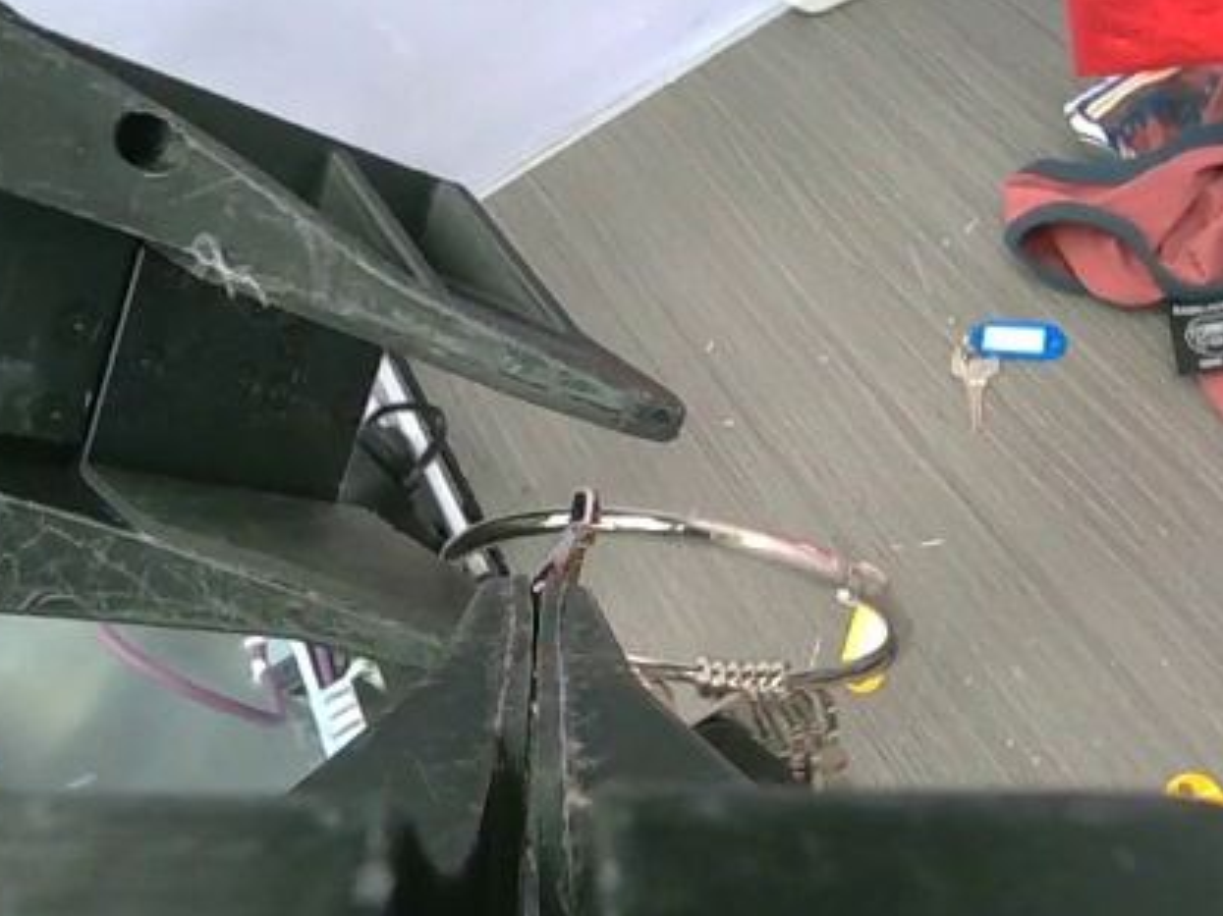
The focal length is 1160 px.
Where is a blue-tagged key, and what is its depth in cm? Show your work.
Pixel: (997, 337)
Edges: (971, 340), (1065, 340)
Apparent size = 1065 − 971 = 94 px
Real size ≈ 4.8 cm
Distance = focal length × real size / apparent size = 1160 × 4.8 / 94 = 59.2 cm
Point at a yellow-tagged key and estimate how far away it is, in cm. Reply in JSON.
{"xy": [867, 631], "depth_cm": 57.3}
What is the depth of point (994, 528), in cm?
58.0
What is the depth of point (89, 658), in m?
0.741
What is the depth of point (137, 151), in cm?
15.5
